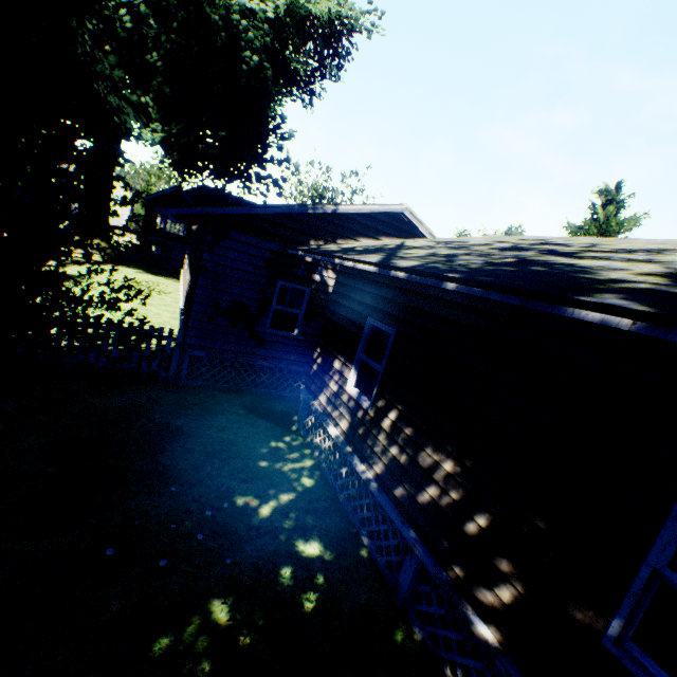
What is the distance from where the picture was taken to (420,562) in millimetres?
4656

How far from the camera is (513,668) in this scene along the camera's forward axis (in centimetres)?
328

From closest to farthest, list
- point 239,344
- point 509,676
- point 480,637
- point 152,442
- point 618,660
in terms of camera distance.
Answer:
point 618,660
point 509,676
point 480,637
point 152,442
point 239,344

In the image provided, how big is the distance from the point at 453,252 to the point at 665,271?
279cm

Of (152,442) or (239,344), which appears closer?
(152,442)

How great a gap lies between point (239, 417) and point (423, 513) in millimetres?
5541

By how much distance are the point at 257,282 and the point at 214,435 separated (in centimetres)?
427

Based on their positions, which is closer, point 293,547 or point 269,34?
point 293,547

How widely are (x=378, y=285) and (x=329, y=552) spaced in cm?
476

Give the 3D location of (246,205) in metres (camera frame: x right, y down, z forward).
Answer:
(-2.26, -3.28, 8.37)

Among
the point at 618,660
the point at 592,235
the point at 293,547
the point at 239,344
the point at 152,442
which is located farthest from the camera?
the point at 592,235

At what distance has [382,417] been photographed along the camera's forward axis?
19.2ft

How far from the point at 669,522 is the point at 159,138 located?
86.3ft

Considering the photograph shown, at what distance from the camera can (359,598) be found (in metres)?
4.75

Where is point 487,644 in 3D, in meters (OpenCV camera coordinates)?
(1.53, 3.15, 3.48)

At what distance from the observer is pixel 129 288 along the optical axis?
13.3 feet

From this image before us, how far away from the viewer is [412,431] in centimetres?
516

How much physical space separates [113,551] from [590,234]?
2513 centimetres

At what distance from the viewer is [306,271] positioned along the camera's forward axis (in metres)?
10.1

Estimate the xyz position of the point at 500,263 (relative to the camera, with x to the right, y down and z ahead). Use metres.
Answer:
(1.87, -0.86, 3.91)

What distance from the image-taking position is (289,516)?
588 centimetres

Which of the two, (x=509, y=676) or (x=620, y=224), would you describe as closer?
(x=509, y=676)

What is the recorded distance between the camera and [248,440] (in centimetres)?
781
